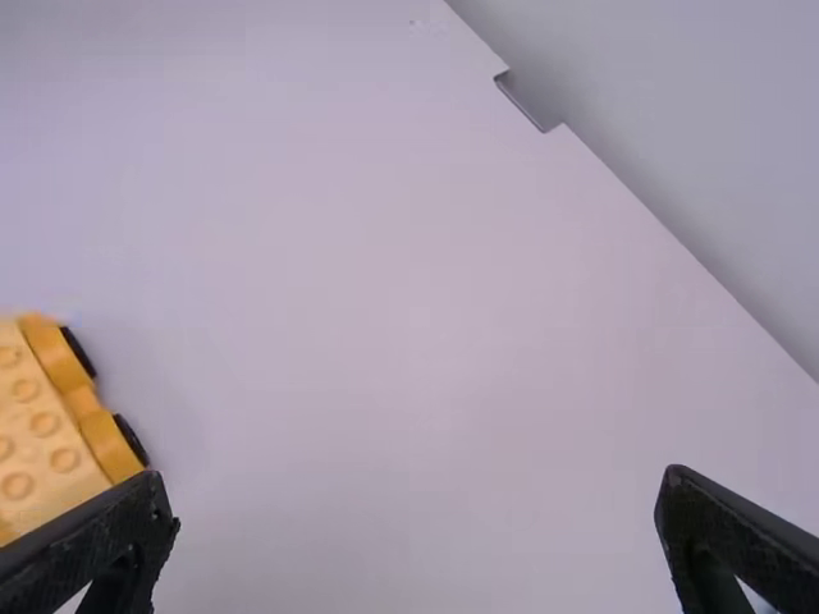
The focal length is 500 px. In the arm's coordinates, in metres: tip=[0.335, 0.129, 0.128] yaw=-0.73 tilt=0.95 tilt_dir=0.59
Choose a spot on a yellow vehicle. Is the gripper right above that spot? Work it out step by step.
Yellow vehicle: at (67, 448)
Spot straight below the gripper: (301, 535)
Gap right in the picture ≈ -0.094 m
Gap up in the picture ≈ 0.027 m
Picture right, in the arm's axes = (cos(yaw), sin(yaw)) = (cos(-0.73), sin(-0.73)) = (0.745, -0.667)
Picture up, in the arm's axes = (-sin(yaw), cos(yaw)) = (0.667, 0.745)
Move = gap right × picture right + gap up × picture up = -0.094 × (0.745, -0.667) + 0.027 × (0.667, 0.745) = (-0.052, 0.083) m
New position = tip + move = (0.335, 0.129) + (-0.052, 0.083) = (0.283, 0.212) m
Distance to move = √((-0.052)² + 0.083²) = 0.098 m
Lined up (within 0.02 m)? 0.098 ≥ 0.02, so no
